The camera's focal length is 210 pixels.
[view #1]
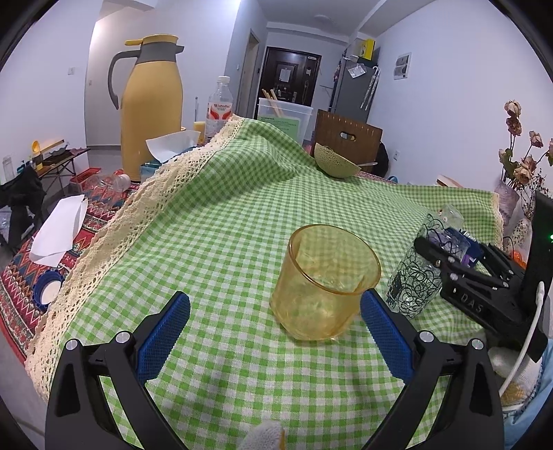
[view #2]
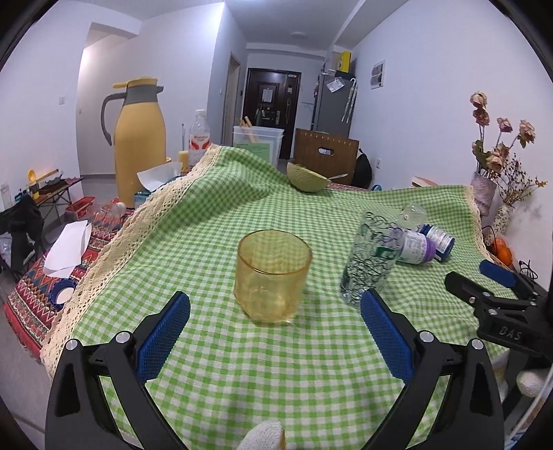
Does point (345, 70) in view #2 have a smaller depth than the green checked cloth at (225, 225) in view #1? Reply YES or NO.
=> NO
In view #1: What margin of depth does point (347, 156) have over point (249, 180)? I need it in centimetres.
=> 71.2
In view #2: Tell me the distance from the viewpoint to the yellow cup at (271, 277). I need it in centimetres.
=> 18.2
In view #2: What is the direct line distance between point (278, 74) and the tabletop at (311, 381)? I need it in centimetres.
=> 510.8
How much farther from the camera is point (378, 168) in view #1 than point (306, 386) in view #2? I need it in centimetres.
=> 169.3
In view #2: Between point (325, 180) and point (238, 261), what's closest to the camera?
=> point (238, 261)
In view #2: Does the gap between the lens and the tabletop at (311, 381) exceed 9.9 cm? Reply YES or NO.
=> YES
